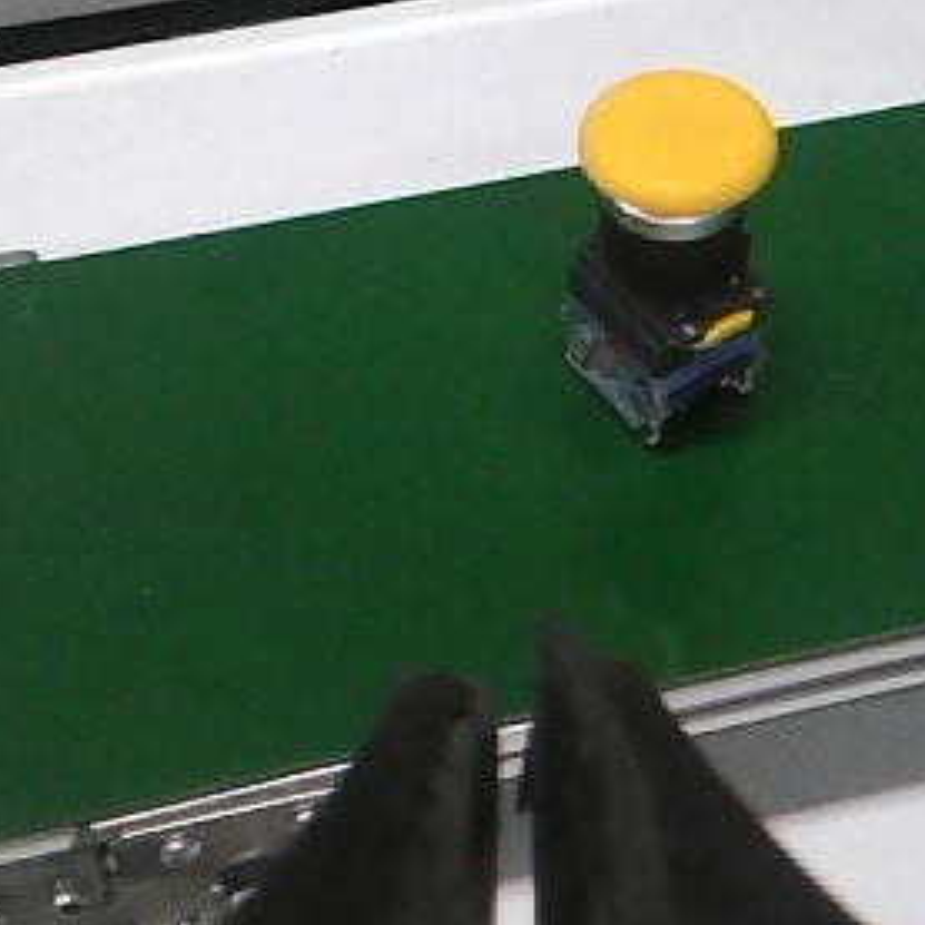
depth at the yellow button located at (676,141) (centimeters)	31
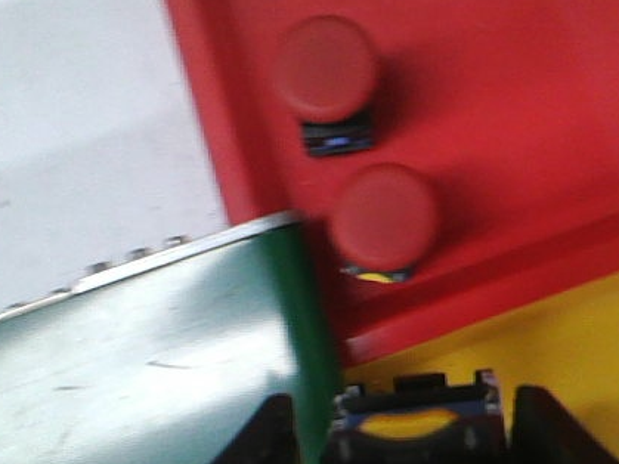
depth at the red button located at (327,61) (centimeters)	26
